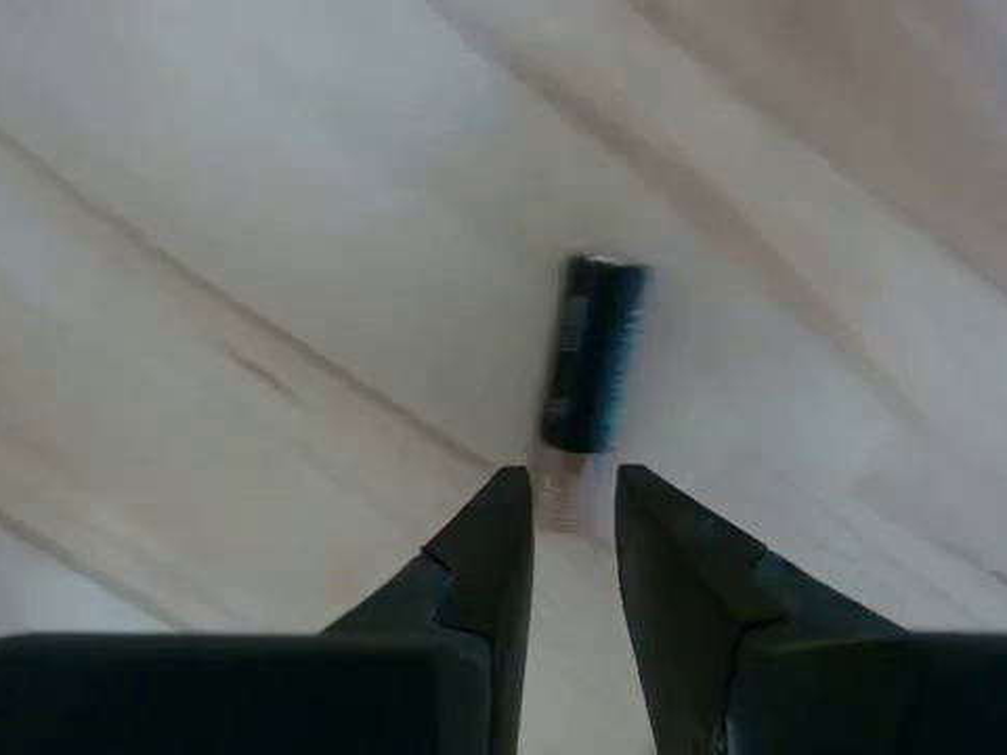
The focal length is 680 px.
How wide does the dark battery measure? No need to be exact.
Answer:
approximately 13 mm
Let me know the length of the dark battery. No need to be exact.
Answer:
approximately 34 mm
